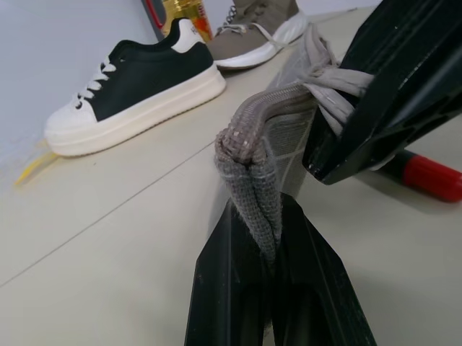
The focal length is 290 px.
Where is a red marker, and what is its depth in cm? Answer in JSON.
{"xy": [413, 169], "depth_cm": 16.5}
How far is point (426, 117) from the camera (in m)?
0.06
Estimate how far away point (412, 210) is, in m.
0.15
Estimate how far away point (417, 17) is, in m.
0.06
